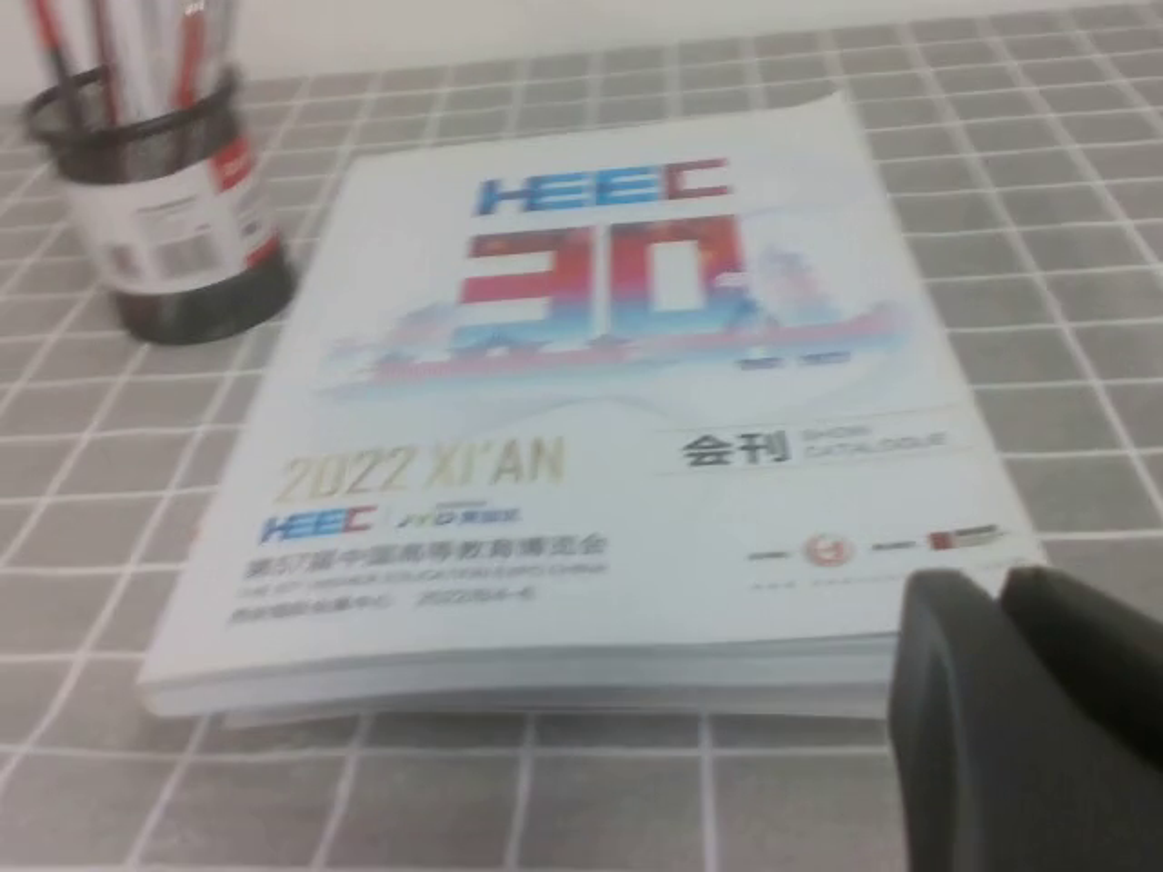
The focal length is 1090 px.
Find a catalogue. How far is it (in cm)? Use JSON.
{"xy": [584, 402], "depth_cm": 32.4}
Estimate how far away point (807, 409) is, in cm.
30.8
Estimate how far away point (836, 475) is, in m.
0.284
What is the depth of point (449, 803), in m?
0.285
